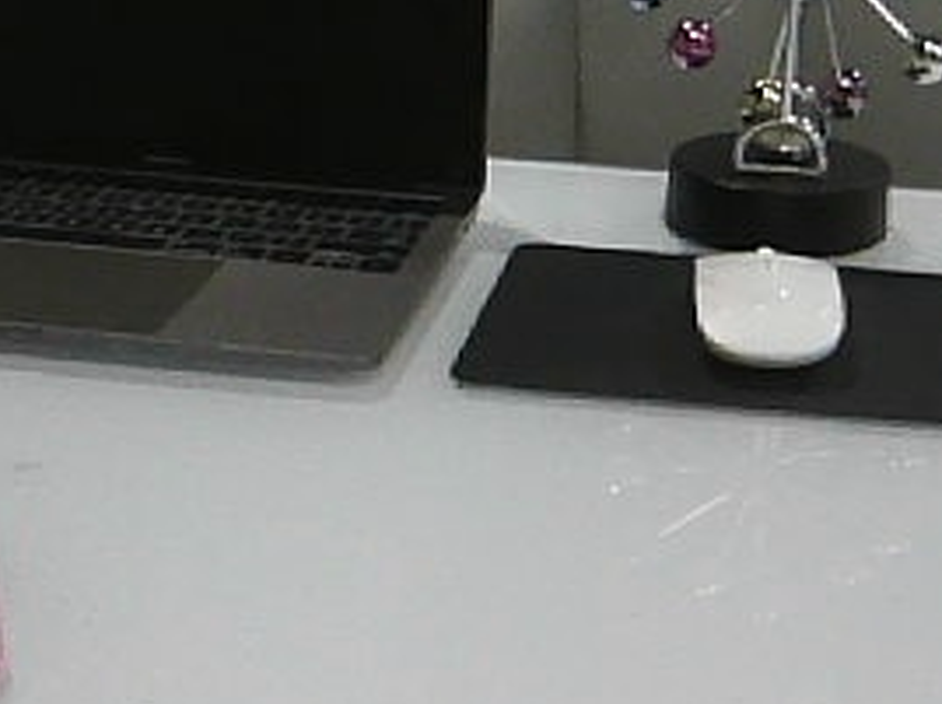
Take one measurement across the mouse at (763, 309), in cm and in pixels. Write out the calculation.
True size ≈ 5.8 cm
Edges: (695, 309), (845, 309)
Size in the image = 845 - 695 = 150 px
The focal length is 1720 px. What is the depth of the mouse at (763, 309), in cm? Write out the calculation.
Depth = focal length · true size / size in the image = 1720 · 5.8 / 150 = 66.5 cm
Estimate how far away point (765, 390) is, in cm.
63.8
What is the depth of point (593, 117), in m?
1.04
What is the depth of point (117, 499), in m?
0.54
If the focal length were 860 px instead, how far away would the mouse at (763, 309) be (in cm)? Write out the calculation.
Depth = focal length · true size / size in the image = 860 · 5.8 / 150 = 33.3 cm
